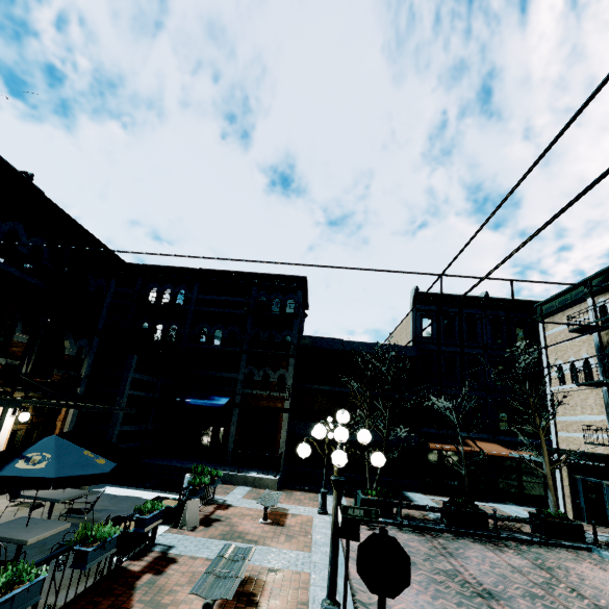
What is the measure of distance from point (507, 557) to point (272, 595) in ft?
28.6

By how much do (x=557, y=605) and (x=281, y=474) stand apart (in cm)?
1283

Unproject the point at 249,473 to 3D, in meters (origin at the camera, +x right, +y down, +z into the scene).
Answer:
(-2.82, 8.66, 16.70)

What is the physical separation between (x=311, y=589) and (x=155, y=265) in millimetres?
20839

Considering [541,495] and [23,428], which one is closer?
[23,428]

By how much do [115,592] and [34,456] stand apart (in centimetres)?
302

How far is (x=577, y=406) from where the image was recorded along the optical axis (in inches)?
690

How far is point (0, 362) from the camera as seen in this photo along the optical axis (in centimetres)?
1043

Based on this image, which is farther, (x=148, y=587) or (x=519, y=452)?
(x=519, y=452)

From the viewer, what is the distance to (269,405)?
19837 mm

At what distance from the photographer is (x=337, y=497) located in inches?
211

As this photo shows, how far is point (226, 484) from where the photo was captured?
1635 cm

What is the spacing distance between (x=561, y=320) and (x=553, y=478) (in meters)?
10.4

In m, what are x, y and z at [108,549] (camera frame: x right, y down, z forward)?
(-3.68, 4.62, 6.08)

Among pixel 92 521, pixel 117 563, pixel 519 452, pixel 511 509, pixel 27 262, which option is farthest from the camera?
pixel 519 452

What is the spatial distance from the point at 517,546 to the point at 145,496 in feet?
46.5

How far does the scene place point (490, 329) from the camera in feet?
80.1

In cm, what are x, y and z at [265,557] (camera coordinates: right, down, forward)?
(-99, 654, 836)

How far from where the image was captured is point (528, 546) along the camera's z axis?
12172mm

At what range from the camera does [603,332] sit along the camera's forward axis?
16408 millimetres

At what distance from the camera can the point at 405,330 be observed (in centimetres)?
3027

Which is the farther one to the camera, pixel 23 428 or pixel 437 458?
pixel 437 458

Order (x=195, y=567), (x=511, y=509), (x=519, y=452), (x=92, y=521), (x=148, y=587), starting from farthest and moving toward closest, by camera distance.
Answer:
1. (x=519, y=452)
2. (x=511, y=509)
3. (x=92, y=521)
4. (x=195, y=567)
5. (x=148, y=587)
